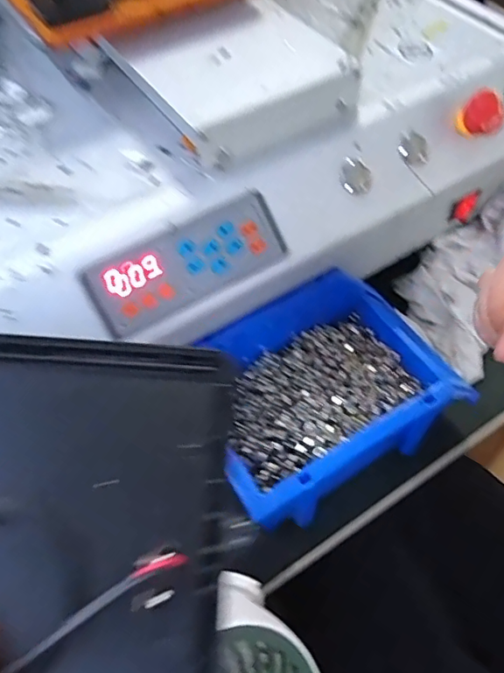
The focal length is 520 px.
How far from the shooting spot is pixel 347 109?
344mm

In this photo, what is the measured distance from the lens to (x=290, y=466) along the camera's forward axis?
1.061 feet

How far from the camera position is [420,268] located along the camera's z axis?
428 millimetres

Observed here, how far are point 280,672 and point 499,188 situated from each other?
0.39 m

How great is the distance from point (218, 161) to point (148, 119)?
0.07 metres

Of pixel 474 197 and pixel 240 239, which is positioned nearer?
pixel 240 239

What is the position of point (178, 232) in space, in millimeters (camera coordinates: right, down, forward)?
(-41, -58, 299)

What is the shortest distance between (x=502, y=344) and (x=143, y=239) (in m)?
0.19

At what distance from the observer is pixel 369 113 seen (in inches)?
13.49

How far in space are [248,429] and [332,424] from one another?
0.06 meters

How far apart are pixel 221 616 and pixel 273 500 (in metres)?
0.07

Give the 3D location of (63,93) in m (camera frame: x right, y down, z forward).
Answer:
(-0.129, -0.168, 0.373)

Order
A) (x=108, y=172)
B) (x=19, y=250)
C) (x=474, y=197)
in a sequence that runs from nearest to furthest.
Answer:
(x=19, y=250) → (x=108, y=172) → (x=474, y=197)

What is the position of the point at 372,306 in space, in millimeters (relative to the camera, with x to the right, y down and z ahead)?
(91, -22, 388)

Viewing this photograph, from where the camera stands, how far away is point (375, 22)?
1.324 ft

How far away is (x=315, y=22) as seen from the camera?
1.375ft

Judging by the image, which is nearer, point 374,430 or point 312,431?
point 374,430

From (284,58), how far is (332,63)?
0.102ft

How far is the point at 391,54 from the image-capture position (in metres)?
0.38

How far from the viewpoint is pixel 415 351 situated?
1.202 ft

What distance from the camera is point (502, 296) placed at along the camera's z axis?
0.24 metres

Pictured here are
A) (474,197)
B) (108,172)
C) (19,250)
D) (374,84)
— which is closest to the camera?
(19,250)

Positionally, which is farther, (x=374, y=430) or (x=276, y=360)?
(x=276, y=360)
